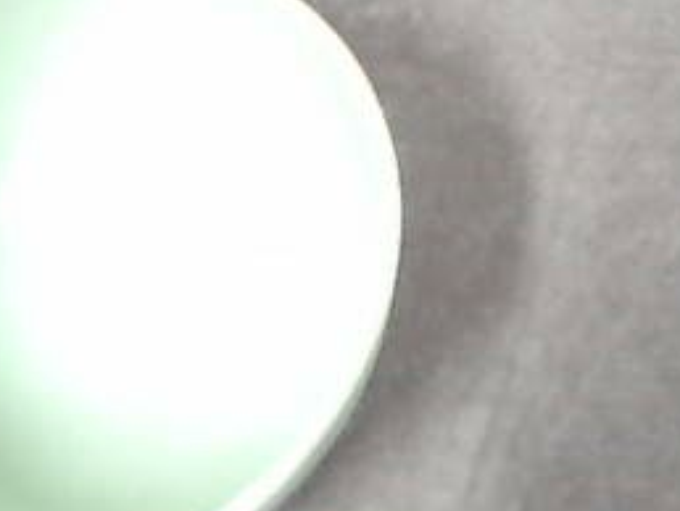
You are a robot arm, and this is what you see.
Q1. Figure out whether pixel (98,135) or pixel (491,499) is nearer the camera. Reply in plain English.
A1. Looking at pixel (491,499) and pixel (98,135), the camera sits closer to pixel (491,499).

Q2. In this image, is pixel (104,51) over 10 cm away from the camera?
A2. yes

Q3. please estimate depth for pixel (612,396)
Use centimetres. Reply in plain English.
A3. In this image, the depth of pixel (612,396) is roughly 25.2 cm.

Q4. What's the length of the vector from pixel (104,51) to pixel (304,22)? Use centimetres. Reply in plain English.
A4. The straight-line distance between pixel (104,51) and pixel (304,22) is 6.2 cm.

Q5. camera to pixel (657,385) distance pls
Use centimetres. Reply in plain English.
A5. The distance from the camera to pixel (657,385) is 25.1 cm.

